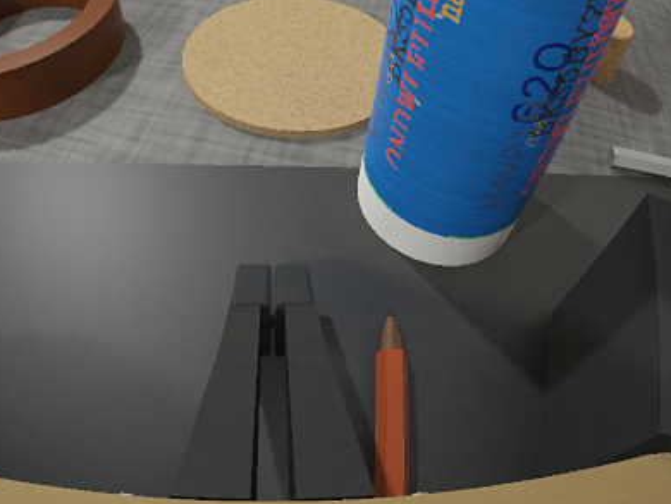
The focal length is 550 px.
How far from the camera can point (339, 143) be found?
0.654 ft

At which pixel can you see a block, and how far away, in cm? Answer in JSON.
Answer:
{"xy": [666, 351], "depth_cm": 9.6}

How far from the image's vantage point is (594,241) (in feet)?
0.607

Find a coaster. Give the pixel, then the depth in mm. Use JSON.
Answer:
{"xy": [286, 66], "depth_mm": 215}

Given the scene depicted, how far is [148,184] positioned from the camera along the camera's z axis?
0.179 m

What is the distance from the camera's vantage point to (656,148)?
0.219 metres

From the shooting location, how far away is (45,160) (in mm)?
181

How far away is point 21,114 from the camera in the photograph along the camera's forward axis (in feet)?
0.625

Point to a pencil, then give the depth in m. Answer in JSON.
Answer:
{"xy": [391, 413], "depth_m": 0.137}
